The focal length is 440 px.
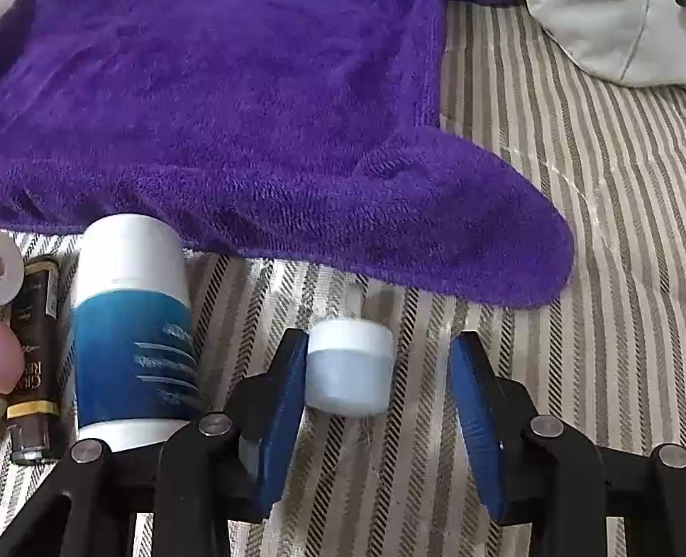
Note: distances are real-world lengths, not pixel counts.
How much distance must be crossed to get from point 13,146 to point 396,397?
0.756 ft

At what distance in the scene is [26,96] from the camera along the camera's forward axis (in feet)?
0.671

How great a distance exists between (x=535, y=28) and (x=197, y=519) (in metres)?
0.278

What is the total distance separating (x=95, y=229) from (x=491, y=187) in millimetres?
114

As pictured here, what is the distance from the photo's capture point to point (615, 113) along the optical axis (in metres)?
0.176

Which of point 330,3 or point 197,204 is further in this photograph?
point 330,3

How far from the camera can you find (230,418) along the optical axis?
0.084m

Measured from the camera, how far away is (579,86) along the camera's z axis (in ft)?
0.606

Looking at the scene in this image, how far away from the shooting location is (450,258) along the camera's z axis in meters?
0.122

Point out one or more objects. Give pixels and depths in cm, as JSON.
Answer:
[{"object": "small white jar", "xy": [350, 364], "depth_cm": 11.1}]

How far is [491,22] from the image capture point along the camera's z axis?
0.704ft

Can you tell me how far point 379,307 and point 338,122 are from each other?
0.079m

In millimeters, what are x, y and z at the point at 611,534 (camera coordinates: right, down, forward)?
(76, 79, 95)

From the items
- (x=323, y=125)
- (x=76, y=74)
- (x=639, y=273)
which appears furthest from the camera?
(x=76, y=74)

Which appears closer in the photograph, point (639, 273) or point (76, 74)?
point (639, 273)

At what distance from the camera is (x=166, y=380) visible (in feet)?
0.333

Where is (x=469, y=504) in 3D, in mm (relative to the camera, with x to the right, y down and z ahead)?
(33, 63, 106)

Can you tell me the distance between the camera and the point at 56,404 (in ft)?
0.387
